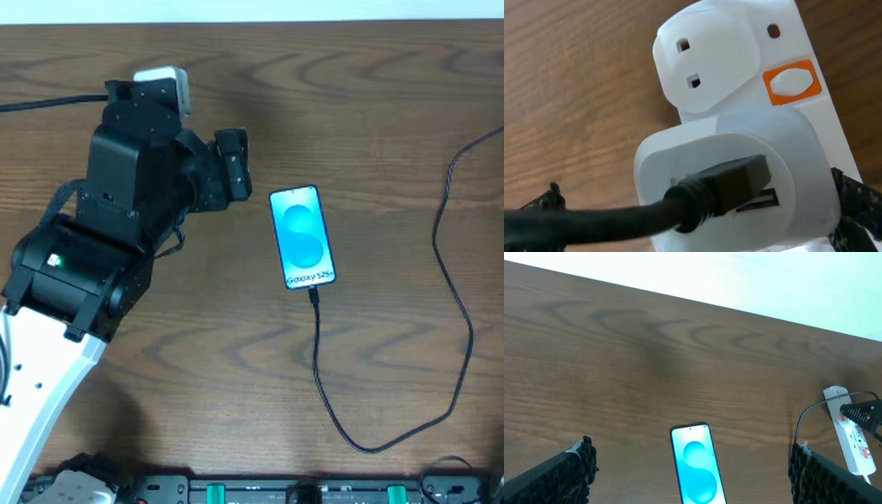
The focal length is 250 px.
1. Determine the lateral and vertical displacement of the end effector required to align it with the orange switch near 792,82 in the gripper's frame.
right 4.6 centimeters / up 3.9 centimeters
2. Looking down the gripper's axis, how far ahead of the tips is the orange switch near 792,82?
2.9 centimeters
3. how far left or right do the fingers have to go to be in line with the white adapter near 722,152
right 1.3 centimeters
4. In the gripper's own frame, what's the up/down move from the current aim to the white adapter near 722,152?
up 2.7 centimeters
